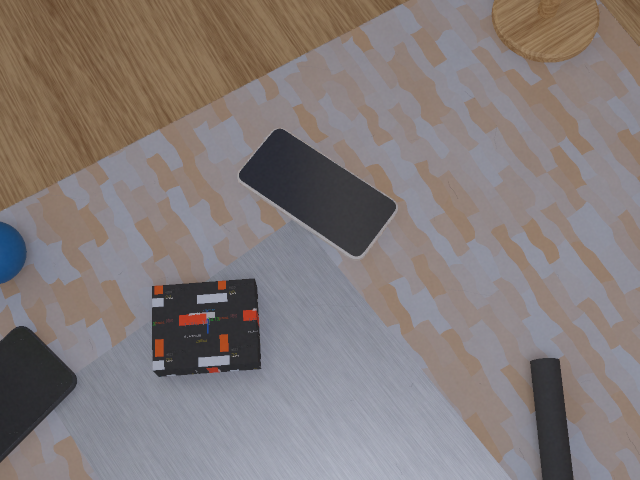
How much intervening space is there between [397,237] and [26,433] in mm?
363

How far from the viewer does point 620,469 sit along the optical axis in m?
0.698

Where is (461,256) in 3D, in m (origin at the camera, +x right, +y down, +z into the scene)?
(0.128, 0.015, 0.765)

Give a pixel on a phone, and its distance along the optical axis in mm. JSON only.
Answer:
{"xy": [318, 193], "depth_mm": 779}

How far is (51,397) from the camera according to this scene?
2.353 ft

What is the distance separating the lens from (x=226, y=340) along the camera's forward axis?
28.01 inches

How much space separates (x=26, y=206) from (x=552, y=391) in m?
0.500

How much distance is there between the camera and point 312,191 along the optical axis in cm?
78.0

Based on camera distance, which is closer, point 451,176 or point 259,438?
point 259,438

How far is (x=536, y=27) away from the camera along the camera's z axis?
831 mm

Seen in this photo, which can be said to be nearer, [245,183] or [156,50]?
[245,183]

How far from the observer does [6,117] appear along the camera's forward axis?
158.6cm

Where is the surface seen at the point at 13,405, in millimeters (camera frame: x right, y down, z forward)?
(-260, 140, 715)

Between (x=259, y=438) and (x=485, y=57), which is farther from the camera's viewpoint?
(x=485, y=57)

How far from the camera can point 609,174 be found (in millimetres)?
791

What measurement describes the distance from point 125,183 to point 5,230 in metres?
0.119

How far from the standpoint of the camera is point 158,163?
2.629ft

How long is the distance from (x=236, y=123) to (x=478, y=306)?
288 millimetres
